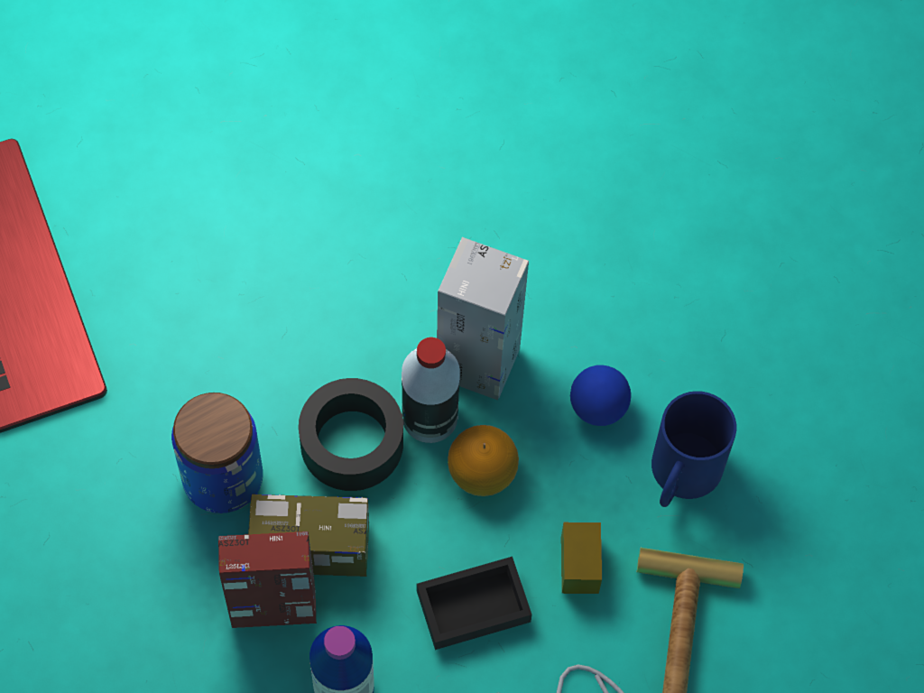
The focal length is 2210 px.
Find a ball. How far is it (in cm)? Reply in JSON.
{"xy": [600, 395], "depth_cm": 237.5}
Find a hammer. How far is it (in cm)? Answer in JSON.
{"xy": [686, 603], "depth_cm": 231.6}
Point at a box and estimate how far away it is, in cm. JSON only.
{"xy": [483, 314], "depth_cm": 226.5}
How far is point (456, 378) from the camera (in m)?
2.31
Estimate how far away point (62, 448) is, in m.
2.40
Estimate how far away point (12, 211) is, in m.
2.52
